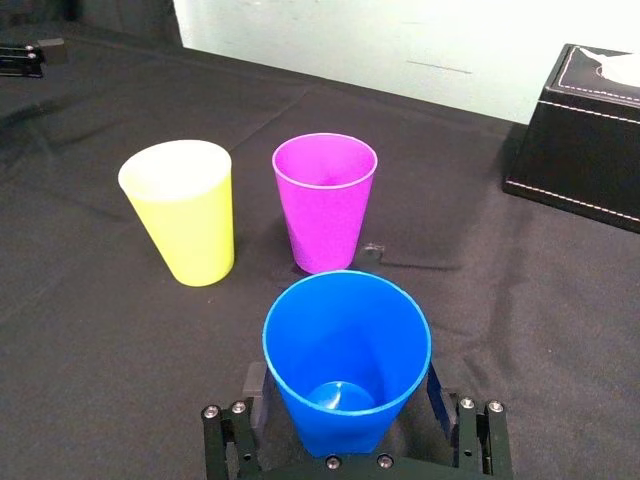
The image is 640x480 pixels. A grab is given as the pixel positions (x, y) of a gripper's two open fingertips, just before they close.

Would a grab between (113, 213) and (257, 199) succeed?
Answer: Yes

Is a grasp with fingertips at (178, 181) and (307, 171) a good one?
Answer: No

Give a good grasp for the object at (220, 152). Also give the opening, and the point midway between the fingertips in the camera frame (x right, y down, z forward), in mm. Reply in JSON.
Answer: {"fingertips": [[116, 224], [252, 192]], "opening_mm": 85, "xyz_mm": [-86, -24, 249]}

